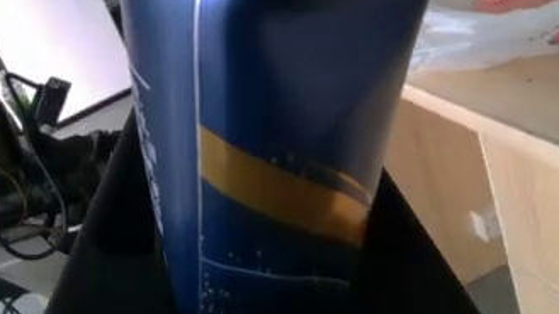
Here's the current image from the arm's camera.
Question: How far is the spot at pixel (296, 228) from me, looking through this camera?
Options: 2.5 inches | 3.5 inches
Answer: 2.5 inches

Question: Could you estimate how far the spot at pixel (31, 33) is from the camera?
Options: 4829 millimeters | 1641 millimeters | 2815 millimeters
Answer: 2815 millimeters

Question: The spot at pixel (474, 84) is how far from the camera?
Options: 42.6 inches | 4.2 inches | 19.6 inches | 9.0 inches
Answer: 19.6 inches

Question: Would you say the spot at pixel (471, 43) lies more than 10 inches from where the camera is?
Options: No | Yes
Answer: Yes

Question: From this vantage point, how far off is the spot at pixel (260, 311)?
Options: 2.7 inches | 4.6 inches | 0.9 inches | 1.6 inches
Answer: 2.7 inches

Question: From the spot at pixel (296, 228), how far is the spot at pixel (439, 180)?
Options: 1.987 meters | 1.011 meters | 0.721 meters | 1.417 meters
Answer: 1.417 meters

